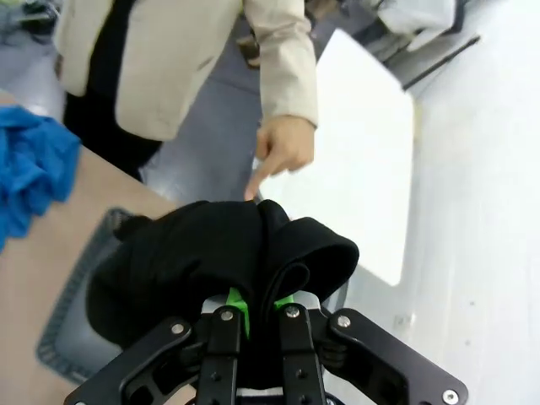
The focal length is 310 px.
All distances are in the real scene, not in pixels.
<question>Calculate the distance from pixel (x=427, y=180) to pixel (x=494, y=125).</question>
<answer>Approximately 0.59 meters</answer>
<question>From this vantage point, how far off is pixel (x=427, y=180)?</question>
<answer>Approximately 1.82 meters</answer>
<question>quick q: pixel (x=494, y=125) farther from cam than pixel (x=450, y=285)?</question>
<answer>Yes</answer>
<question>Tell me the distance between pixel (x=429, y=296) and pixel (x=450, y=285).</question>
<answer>Approximately 0.13 meters</answer>
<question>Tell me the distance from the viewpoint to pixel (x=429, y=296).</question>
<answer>Approximately 1.35 meters</answer>
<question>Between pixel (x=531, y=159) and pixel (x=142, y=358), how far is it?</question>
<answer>Approximately 1.76 meters</answer>
